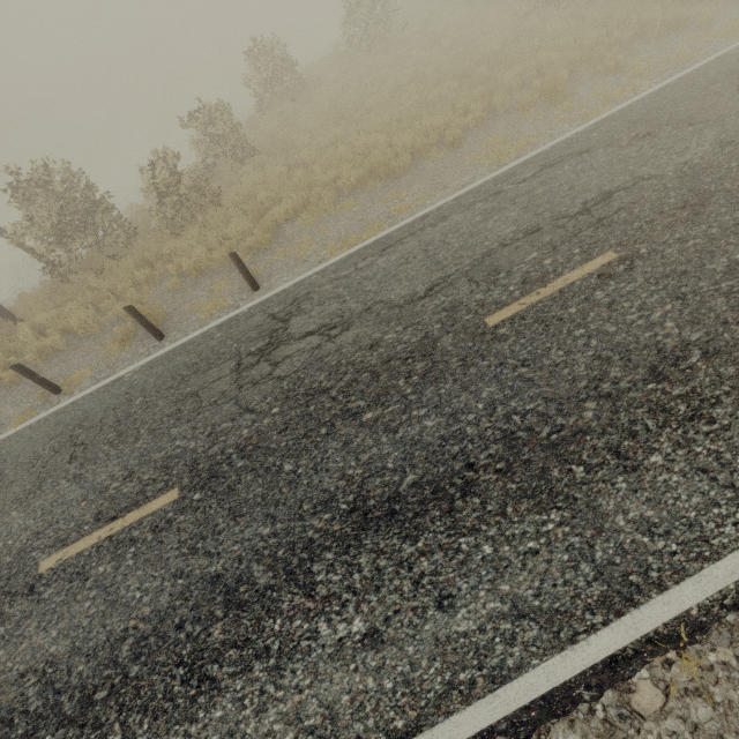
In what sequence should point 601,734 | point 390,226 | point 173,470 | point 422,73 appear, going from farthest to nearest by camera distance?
point 422,73 → point 390,226 → point 173,470 → point 601,734

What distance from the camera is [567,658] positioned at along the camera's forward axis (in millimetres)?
3238

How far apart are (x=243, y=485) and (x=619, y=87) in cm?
1218

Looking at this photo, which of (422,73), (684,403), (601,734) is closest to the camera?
(601,734)

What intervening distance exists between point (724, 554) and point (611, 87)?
10.7m

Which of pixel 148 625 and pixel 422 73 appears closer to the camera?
pixel 148 625

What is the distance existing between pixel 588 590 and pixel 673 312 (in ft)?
11.9

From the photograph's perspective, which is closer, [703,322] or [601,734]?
[601,734]

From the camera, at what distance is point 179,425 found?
20.3 feet

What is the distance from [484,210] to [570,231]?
178 centimetres

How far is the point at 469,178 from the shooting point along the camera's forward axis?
853 centimetres

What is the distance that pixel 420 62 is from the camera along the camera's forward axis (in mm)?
14508

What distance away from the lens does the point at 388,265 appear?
7172 millimetres

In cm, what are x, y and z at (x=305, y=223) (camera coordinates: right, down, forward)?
(-166, -378, 956)

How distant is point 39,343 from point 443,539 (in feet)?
35.6

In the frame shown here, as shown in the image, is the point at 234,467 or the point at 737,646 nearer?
the point at 737,646

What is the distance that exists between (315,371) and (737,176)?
730 centimetres

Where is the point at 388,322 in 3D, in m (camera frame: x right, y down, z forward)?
(0.32, -0.78, 6.17)

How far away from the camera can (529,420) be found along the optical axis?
448 centimetres

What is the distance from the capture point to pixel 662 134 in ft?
23.0

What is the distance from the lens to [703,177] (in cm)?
599

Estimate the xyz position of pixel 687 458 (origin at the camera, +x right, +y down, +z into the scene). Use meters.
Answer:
(3.28, 0.92, 3.81)
